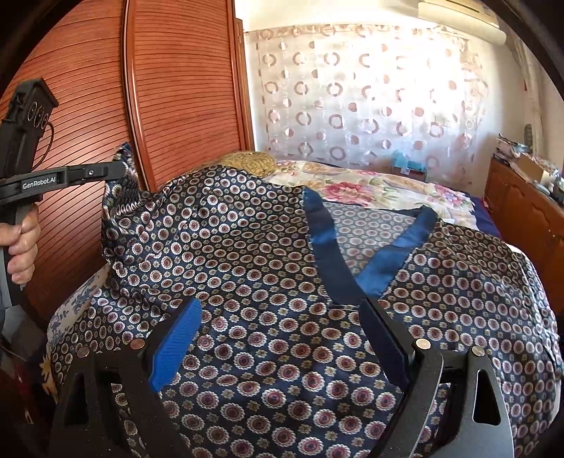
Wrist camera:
pixel x=239, y=333 z distance from camera	0.179 metres
camera distance difference pixel x=412, y=100 vs pixel x=422, y=266	1.081 metres
estimated depth of pixel x=115, y=143	0.568 metres
viewer distance to pixel x=315, y=357	0.154 metres
pixel x=277, y=151 depth	2.146 metres
distance pixel x=239, y=333 to pixel x=134, y=368	0.133 metres
pixel x=277, y=151–pixel x=315, y=357 distance	2.243 metres
pixel x=134, y=368 observed depth	0.053 metres
